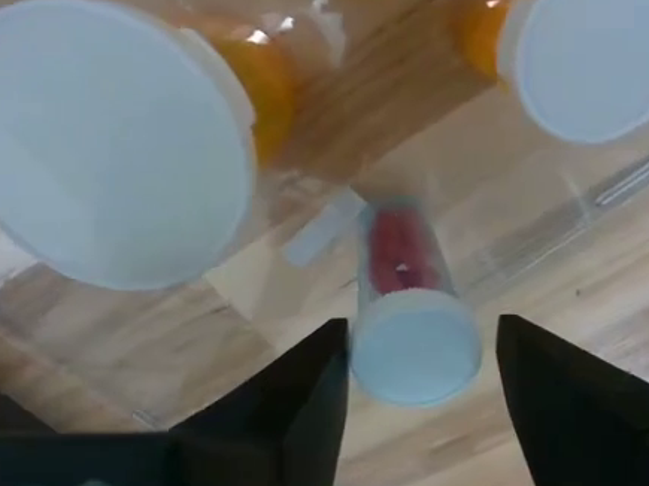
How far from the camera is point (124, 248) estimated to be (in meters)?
0.081

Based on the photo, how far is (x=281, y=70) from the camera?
13.1 centimetres

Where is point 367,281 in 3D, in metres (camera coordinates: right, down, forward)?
(0.010, 0.009, 0.111)

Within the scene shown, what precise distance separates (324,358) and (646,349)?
0.484ft

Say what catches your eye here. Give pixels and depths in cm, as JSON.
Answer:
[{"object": "small red-filled bottle", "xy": [405, 307], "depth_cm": 8.9}]

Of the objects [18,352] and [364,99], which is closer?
[364,99]

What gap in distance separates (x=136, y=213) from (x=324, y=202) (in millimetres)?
81

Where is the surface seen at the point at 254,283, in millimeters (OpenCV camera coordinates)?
(-24, 14, 169)

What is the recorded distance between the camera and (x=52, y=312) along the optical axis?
18.3 cm

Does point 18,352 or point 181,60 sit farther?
point 18,352

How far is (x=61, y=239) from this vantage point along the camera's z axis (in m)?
0.082

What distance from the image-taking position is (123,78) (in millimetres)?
70

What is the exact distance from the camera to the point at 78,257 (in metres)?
0.083

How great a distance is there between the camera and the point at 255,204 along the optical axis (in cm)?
15.6

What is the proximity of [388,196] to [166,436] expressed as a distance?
0.396ft

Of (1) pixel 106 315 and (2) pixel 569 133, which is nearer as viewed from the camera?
(2) pixel 569 133

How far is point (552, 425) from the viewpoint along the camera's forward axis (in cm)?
7.4

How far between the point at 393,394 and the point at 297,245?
0.254 feet
